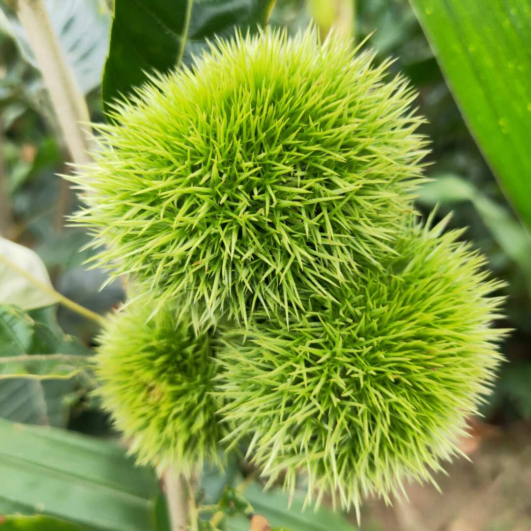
Measured across, the spiny chestnut husk at (254, 174) comes to 6 centimetres.
The camera is separated from the spiny chestnut husk at (254, 174) by 11 centimetres.
